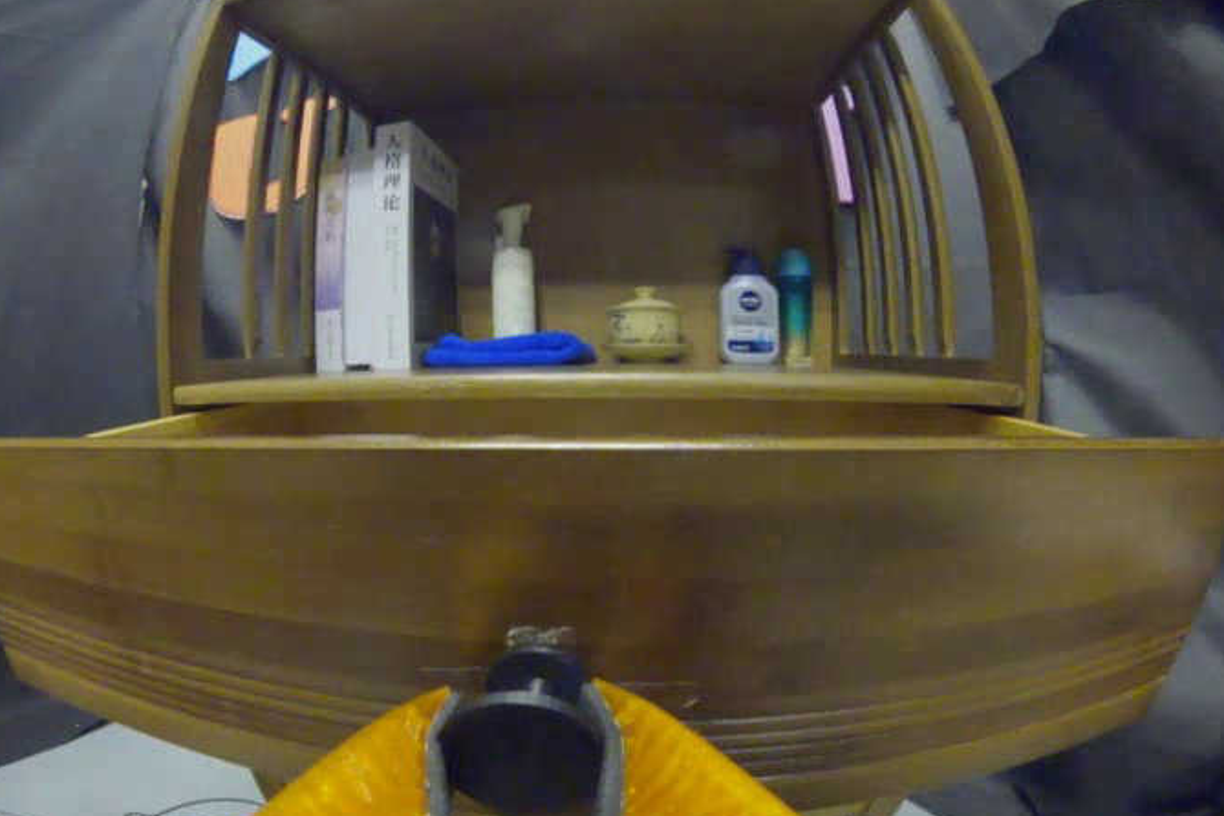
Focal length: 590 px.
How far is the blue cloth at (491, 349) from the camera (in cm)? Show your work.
Real span ≈ 14.4 cm
Edges: (425, 352), (589, 347)
Span in the image = sqrt((589 - 425)^2 + (352 - 347)^2) = 164 px
Depth = focal length * real span / span in the image = 590 * 14.4 / 164 = 51.8 cm
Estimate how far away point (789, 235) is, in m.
0.570
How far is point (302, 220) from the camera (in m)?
0.500
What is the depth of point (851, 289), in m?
0.521
